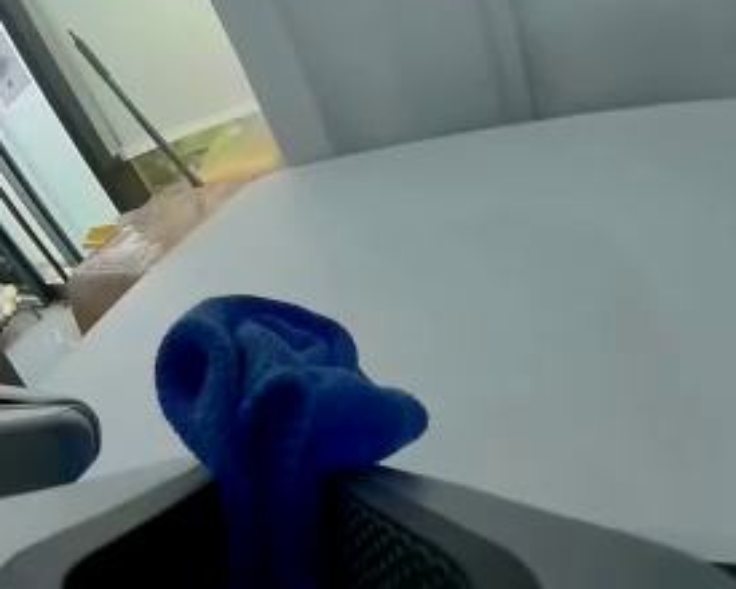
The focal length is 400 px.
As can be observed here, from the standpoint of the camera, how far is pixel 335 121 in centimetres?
56.3

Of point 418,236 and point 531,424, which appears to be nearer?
point 531,424

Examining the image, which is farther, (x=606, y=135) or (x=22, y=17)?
(x=22, y=17)

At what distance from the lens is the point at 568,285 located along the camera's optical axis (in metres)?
0.213

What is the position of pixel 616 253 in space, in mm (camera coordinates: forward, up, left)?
(219, 21, -141)

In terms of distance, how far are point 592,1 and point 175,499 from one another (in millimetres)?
564

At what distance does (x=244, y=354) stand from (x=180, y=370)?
0.71 inches

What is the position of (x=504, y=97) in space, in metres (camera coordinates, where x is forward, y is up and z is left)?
(0.484, 0.245, -0.182)

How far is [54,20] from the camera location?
2.817ft

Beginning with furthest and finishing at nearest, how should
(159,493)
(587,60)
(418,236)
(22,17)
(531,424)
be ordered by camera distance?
1. (22,17)
2. (587,60)
3. (418,236)
4. (531,424)
5. (159,493)

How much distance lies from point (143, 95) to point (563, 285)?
4.109ft

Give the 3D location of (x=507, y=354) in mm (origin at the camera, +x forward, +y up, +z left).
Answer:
(192, -28, -66)

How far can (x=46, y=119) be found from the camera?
113.0 centimetres

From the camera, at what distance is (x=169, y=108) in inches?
40.06

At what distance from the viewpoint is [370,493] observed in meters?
0.086

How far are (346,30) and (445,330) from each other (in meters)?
0.446

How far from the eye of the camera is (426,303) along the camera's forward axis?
235 millimetres

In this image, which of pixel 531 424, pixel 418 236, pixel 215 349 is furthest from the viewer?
pixel 418 236

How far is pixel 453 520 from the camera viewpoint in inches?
2.96

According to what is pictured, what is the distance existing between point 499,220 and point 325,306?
133 millimetres

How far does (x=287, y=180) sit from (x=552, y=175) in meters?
0.307

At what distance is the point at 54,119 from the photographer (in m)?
1.116

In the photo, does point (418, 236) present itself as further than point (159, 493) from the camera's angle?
Yes
